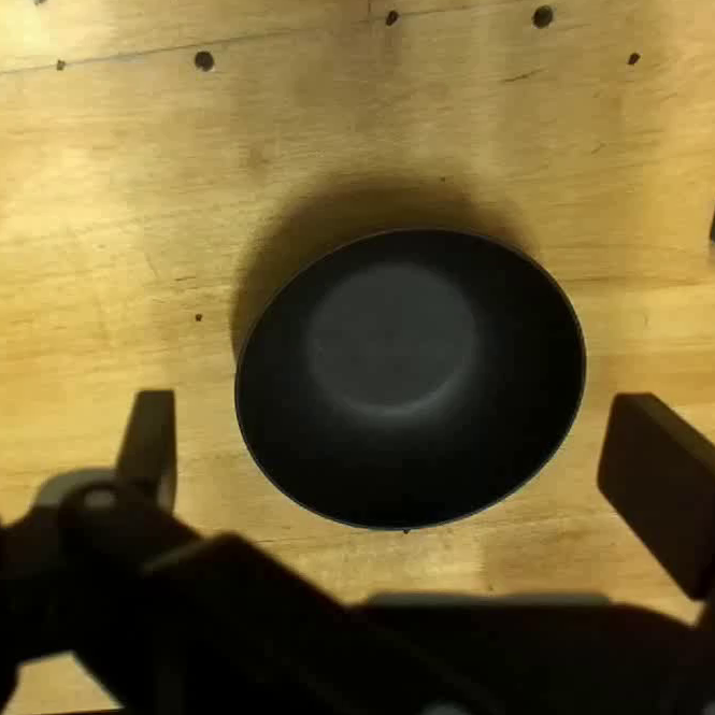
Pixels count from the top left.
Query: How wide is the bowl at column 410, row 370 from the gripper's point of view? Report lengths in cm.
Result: 17
